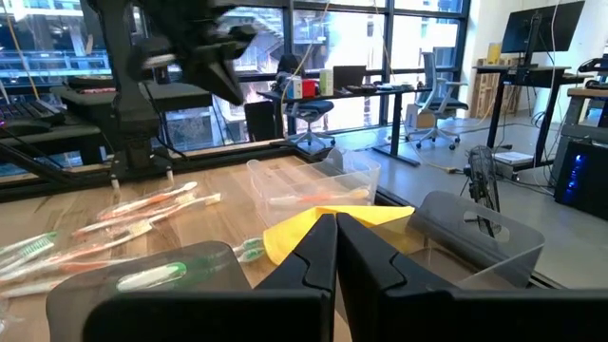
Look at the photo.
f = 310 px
> How far in front of the end effector tip, along its axis, is the yellow cloth near (283,236) in inches? Tell me briefly.
Around 9 inches to go.
> Looking at this frame, should the TCP go left to align with the yellow cloth near (283,236)? (Y/N)
Y
